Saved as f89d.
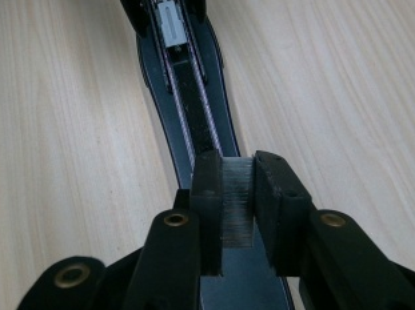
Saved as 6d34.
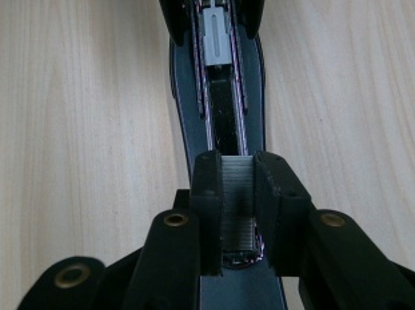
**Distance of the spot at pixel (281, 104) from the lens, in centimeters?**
Approximately 17.0 cm.

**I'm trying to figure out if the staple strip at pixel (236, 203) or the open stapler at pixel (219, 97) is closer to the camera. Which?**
Should be the staple strip.

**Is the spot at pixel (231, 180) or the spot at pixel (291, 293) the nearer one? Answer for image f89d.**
I'd say the spot at pixel (231, 180).

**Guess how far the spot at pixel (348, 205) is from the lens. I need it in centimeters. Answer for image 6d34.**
Somewhere near 15.8 cm.

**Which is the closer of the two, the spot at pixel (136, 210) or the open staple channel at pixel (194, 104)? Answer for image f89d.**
It looks like the open staple channel at pixel (194, 104) is nearer.

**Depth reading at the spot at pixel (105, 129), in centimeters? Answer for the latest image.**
17.3 cm, roughly.

